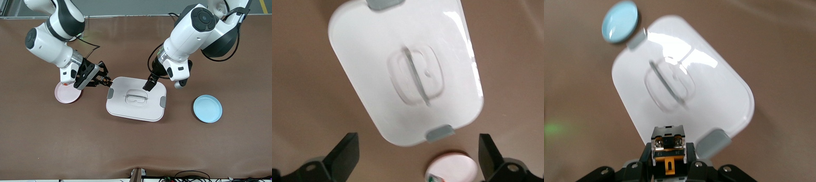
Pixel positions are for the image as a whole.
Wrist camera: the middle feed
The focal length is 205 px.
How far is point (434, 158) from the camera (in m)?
0.70
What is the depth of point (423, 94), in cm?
41.3
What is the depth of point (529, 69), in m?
0.62
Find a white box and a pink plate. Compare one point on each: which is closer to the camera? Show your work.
White box: pixel (366, 65), depth ≈ 36.5 cm
Pink plate: pixel (452, 167), depth ≈ 71.0 cm
Comparison: 36.5 < 71.0
Closer: white box
